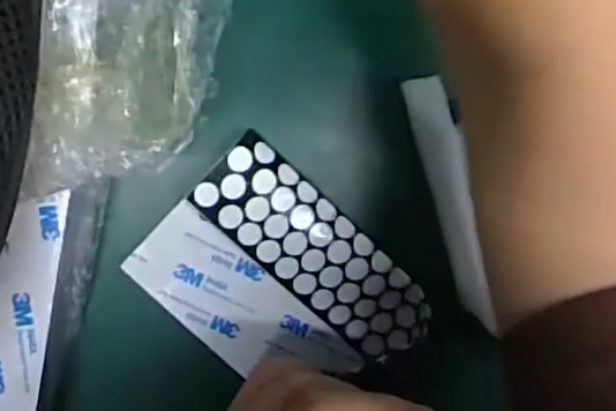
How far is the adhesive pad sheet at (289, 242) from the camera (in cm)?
28.5
